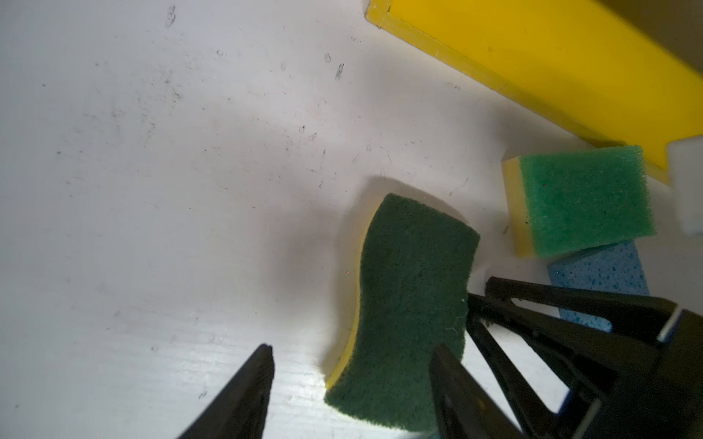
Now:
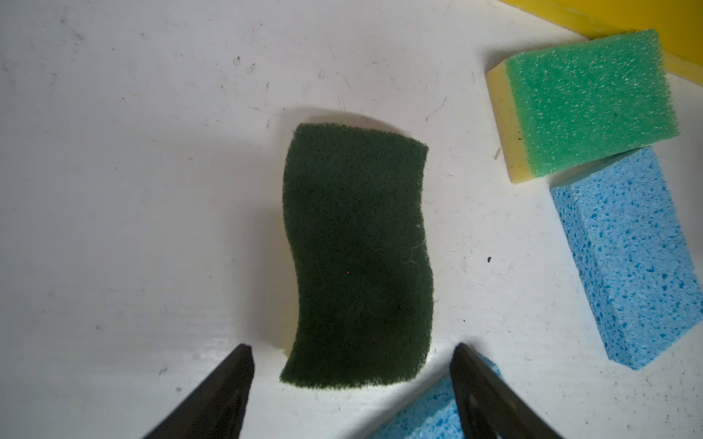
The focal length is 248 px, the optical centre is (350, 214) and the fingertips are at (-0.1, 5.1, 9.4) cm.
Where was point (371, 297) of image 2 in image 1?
[416, 351]
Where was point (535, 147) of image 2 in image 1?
[539, 232]
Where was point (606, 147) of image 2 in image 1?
[596, 239]
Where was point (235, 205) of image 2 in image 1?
[287, 251]
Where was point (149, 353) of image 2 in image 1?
[192, 377]
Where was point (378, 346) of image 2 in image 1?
[412, 396]
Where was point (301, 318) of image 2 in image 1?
[356, 352]
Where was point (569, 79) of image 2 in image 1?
[570, 179]
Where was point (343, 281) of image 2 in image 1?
[398, 331]
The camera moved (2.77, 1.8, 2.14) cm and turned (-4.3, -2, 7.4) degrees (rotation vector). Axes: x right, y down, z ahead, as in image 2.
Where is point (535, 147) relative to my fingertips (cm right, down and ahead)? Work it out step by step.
Match in image 1: (539, 232)
Lens distortion: small, but non-square pixels can throw off triangulation
Estimated depth ≈ 13.9 cm
Right of the camera ≈ 10.5 cm
Down from the camera ≈ -3.5 cm
Offset = (right, down, depth) − fingertips = (10.5, -3.5, 13.9) − (-0.1, 5.1, 9.4) = (10.6, -8.6, 4.5) cm
Would the fingertips close on that exact spot? no
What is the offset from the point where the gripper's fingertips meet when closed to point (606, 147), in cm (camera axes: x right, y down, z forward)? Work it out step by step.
Match in image 1: (596, 239)
Lens distortion: small, but non-square pixels can throw off triangulation
Estimated depth ≈ 14.8 cm
Right of the camera ≈ 15.4 cm
Down from the camera ≈ -3.7 cm
Offset = (right, down, depth) − fingertips = (15.4, -3.7, 14.8) − (-0.1, 5.1, 9.4) = (15.5, -8.8, 5.4) cm
Would the fingertips close on that exact spot? no
